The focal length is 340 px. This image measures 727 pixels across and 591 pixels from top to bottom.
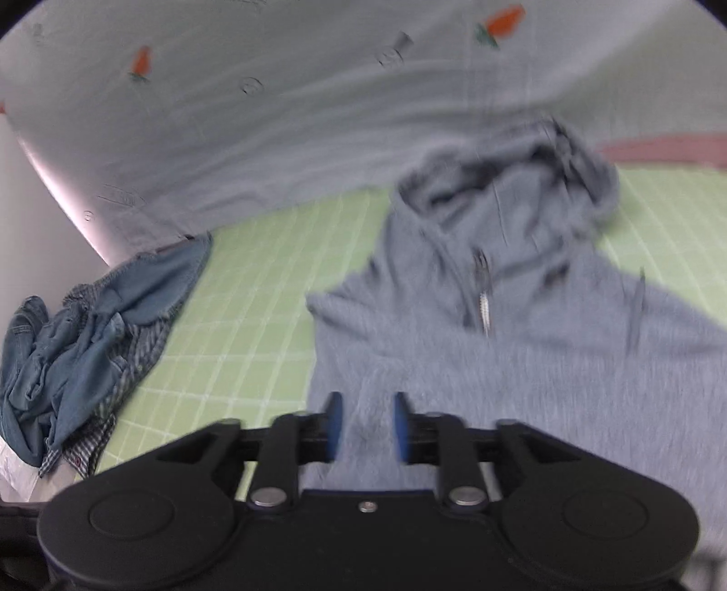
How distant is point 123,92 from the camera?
33.5 centimetres

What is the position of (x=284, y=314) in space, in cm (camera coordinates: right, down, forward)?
(-9.0, 0.6, 33.2)

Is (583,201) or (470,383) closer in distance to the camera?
(470,383)

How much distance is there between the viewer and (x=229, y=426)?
0.271ft

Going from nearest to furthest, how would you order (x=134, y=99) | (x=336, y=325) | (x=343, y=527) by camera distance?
(x=343, y=527)
(x=336, y=325)
(x=134, y=99)

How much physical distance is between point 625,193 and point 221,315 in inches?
19.70

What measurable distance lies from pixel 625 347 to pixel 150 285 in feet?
1.842

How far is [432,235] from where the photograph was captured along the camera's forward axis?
0.934 ft

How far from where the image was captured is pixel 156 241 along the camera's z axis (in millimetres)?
572

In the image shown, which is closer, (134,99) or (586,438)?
(586,438)

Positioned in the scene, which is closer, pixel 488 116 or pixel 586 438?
pixel 586 438

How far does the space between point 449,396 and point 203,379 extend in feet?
0.868

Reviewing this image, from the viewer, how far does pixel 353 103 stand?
1.200ft

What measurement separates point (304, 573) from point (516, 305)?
228 millimetres

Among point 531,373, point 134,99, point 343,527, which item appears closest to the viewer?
point 343,527

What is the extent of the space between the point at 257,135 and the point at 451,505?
0.481m

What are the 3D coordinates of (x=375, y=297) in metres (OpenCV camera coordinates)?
(0.002, -0.009, 0.273)

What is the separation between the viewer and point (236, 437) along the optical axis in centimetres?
7.7

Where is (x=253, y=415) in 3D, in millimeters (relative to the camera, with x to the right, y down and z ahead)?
(-104, 93, 270)

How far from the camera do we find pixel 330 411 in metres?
0.102

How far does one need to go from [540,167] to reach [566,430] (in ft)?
0.855

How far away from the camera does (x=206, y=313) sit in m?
0.396

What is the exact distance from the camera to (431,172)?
14.08 inches
